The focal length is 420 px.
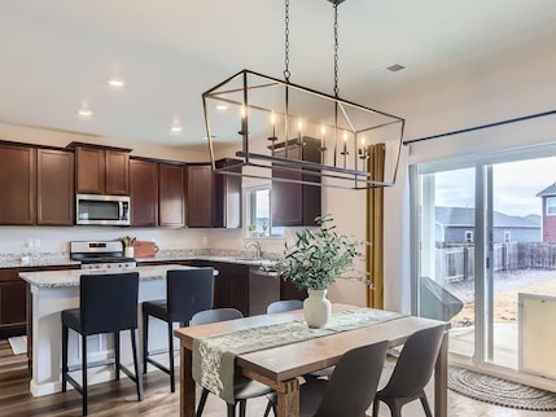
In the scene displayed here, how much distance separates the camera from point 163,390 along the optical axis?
319 centimetres

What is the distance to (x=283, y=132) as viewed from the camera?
5.58m

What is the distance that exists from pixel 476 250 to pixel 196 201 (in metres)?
4.06

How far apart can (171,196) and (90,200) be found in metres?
1.26

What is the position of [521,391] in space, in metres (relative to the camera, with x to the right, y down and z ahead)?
(1.89, 1.44, 3.37)

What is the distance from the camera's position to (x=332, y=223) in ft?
16.3

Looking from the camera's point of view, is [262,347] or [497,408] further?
[497,408]

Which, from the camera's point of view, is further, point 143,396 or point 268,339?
point 143,396

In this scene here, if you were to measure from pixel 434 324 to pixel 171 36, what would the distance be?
8.46 ft

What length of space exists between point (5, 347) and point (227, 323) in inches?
128

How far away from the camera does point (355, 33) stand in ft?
10.0

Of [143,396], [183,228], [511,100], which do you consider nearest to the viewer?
[143,396]

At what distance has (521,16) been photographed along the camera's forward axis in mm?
2917

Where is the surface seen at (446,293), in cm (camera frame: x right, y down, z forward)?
(158, 81, 407)

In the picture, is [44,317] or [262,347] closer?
[262,347]

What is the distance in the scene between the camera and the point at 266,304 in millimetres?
5087

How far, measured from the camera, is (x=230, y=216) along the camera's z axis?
656 cm

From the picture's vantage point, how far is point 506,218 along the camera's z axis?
3.77m

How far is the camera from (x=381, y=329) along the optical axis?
2.45 m

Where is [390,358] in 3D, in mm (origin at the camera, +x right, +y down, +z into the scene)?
(1071, 1445, 4060)

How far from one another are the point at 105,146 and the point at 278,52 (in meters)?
3.33

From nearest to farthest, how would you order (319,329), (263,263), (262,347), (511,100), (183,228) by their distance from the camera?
(262,347) < (319,329) < (511,100) < (263,263) < (183,228)

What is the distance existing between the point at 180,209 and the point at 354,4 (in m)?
4.44
